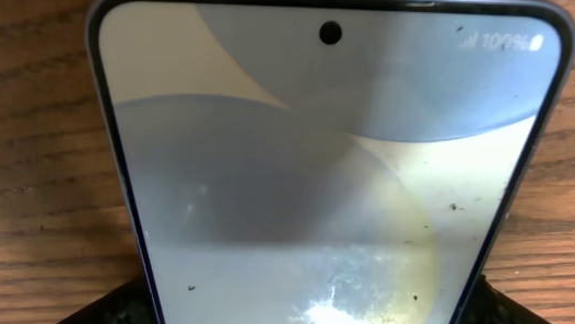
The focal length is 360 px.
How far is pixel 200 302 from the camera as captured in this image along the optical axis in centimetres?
8.4

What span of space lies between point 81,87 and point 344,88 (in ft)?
0.161

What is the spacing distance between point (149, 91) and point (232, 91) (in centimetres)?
1.5

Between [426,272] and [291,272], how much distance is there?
3.1 centimetres

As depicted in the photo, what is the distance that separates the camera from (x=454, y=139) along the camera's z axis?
65 mm

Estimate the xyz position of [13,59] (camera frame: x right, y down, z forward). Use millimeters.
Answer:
(-50, -18, 65)

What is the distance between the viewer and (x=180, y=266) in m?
0.079

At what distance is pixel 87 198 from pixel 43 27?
0.119ft

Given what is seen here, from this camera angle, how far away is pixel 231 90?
0.203 feet

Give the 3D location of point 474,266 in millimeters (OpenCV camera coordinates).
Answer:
(42, 24, 78)

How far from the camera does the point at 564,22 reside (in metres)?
0.059

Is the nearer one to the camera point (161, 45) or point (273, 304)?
point (161, 45)

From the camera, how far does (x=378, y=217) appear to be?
0.237 ft

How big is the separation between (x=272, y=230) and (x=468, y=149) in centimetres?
4.1

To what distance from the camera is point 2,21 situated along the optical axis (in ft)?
0.204

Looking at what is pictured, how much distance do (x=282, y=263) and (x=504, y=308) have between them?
4.9 centimetres

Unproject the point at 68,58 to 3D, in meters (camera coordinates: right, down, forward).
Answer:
(-0.040, -0.019, 0.065)

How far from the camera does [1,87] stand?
0.068 m

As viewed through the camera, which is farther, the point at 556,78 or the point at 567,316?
the point at 567,316

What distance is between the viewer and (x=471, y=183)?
0.225ft

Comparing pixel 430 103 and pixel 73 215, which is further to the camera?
pixel 73 215
